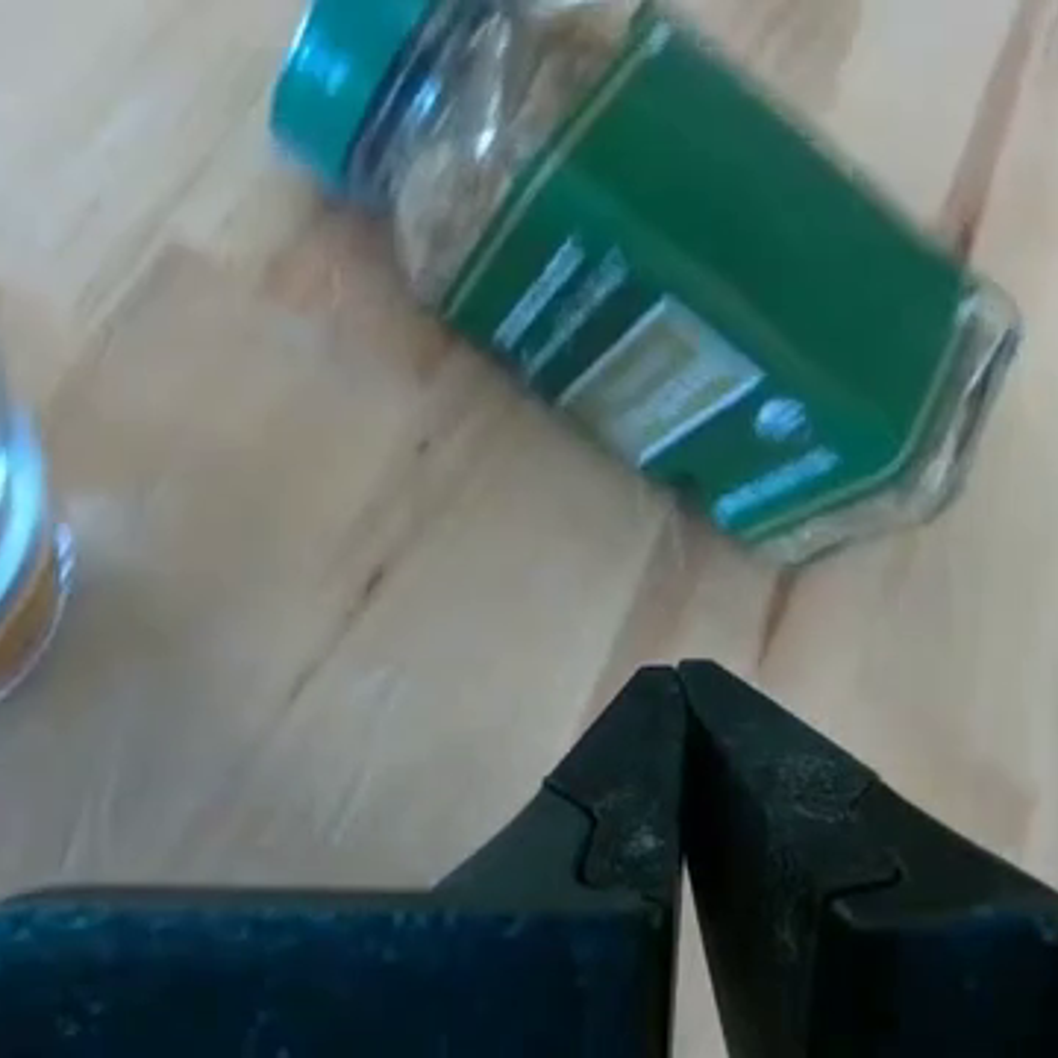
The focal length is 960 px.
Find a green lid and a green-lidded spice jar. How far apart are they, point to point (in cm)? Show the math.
Green lid: pixel (357, 63), depth ≈ 12.4 cm
Green-lidded spice jar: pixel (703, 292), depth ≈ 12.3 cm
Difference across the image ≈ 5.4 cm
Depth difference = 12.4 − 12.3 = 0.1 cm
Distance = √(difference across the image² + depth difference²) = √(5.4² + 0.1²) = 5.4 cm
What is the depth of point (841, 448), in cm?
13.3
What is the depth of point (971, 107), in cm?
22.3
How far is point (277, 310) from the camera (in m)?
0.143
